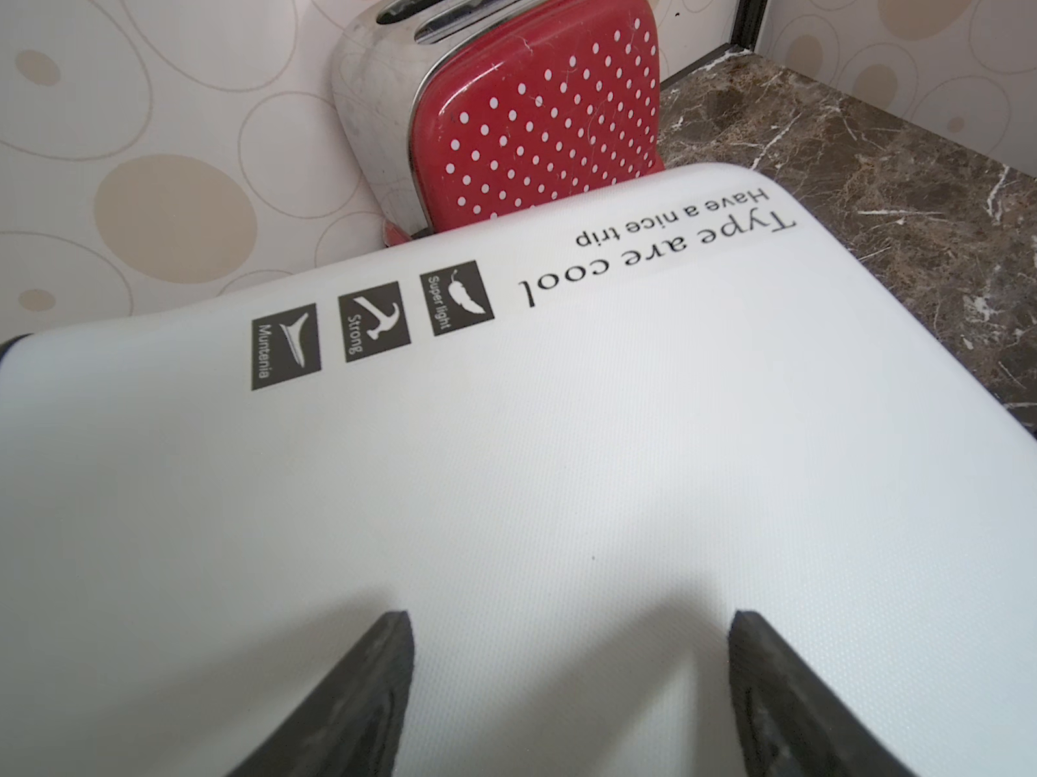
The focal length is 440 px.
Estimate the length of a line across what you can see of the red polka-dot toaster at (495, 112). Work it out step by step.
Physical size ≈ 27.4 cm
Edges: (340, 117), (657, 107)
Size in pixels = sqrt((657 - 340)^2 + (117 - 107)^2) = 317 px
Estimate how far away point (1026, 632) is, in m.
0.096
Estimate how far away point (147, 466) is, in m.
0.123
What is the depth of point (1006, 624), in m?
0.097
